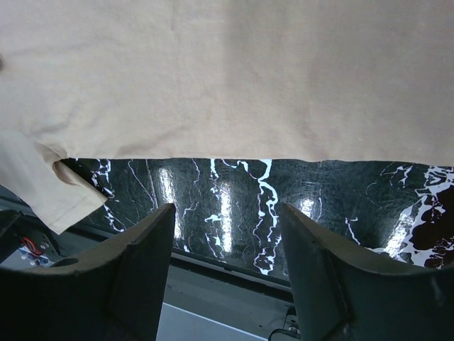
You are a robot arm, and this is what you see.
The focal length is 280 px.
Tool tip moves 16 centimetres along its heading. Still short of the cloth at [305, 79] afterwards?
no
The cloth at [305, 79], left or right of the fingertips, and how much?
5.4 centimetres to the right
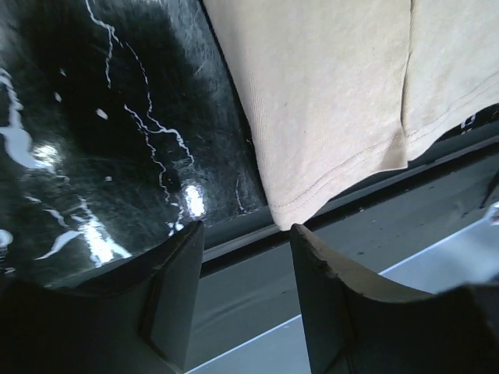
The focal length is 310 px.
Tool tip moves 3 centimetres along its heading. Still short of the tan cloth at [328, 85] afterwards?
yes
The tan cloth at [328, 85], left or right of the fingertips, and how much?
4.0 centimetres to the right
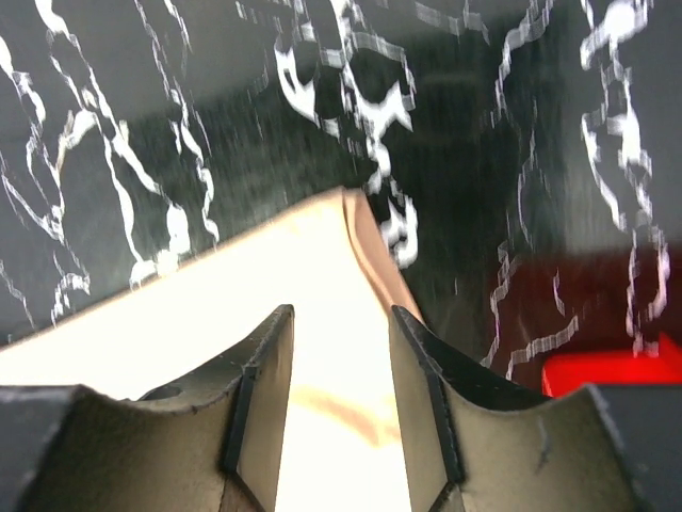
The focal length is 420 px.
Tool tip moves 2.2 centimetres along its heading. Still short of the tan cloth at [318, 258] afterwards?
yes
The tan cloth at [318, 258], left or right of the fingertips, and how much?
1.1 centimetres to the left
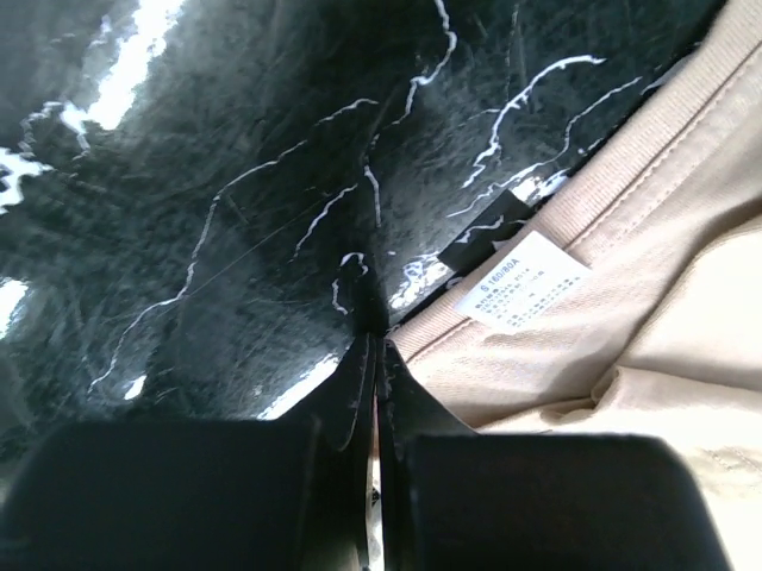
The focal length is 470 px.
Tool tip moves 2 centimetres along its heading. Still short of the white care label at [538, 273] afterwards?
no
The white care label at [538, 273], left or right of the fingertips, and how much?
4.7 centimetres to the right
